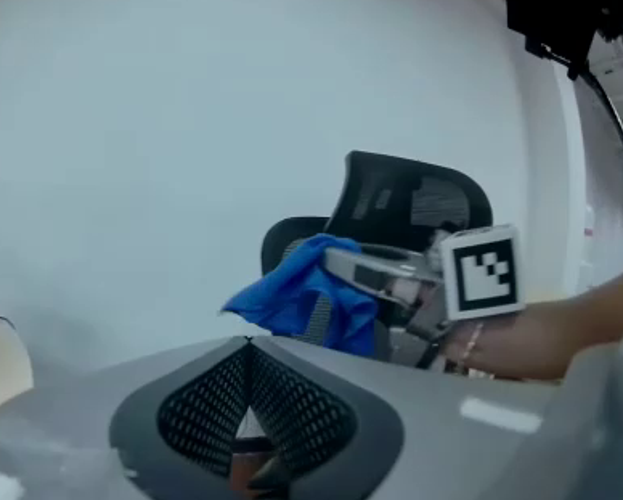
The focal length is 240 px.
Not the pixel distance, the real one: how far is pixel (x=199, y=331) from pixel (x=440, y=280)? 0.75 meters
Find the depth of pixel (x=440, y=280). 0.20 meters
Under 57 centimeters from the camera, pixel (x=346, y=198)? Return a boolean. True
